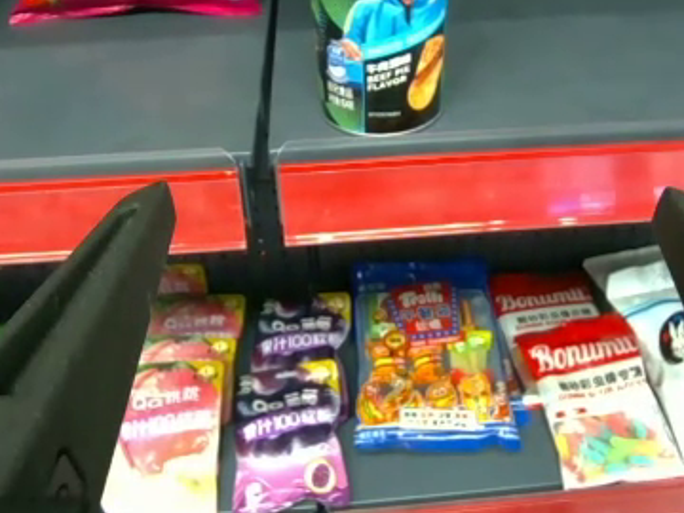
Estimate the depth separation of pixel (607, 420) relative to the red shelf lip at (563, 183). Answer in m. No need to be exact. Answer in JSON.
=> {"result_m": 0.32}
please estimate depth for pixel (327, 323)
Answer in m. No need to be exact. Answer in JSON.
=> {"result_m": 0.71}
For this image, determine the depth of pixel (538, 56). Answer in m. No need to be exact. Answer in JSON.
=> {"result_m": 0.36}
